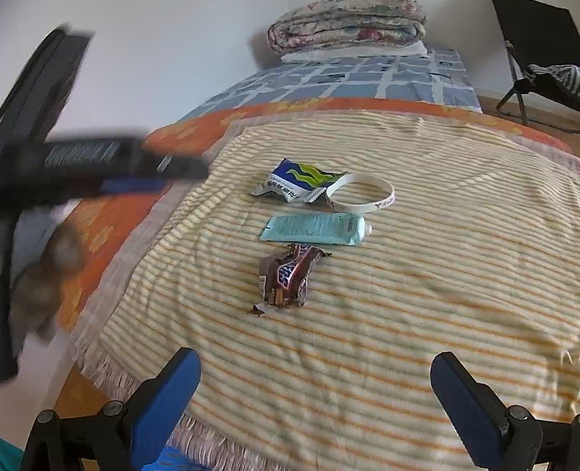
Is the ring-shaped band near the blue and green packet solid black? No, the band is mostly white.
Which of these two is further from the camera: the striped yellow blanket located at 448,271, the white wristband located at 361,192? the white wristband
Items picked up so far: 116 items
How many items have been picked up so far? 116 items
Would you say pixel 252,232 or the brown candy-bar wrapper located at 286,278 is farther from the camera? pixel 252,232
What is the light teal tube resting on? The light teal tube is lying on the striped cloth.
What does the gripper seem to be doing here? It seems to be getting ready to pick up small items lying on a cloth.
